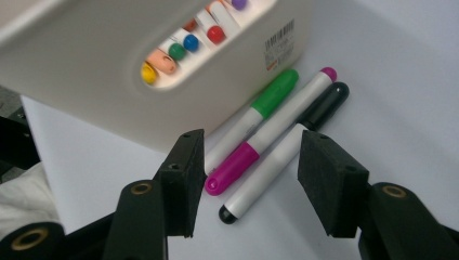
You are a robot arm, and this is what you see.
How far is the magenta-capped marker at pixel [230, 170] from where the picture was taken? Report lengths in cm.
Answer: Roughly 18 cm
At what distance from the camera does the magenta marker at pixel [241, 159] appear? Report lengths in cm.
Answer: Roughly 18 cm
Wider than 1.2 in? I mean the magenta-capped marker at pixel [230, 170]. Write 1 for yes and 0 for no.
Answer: 0
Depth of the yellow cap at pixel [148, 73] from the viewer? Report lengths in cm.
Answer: Roughly 22 cm
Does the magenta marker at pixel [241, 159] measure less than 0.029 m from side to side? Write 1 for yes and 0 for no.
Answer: 1
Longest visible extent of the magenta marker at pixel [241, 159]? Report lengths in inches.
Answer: Roughly 5 in
